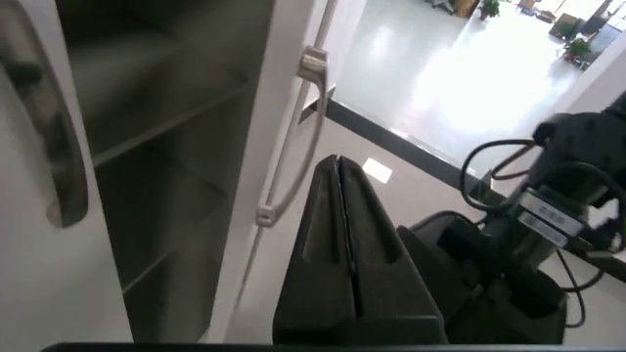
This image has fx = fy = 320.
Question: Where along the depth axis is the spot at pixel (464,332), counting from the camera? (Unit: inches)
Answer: 10.8 in.

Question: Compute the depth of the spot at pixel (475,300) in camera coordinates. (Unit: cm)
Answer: It's about 28.9 cm away.

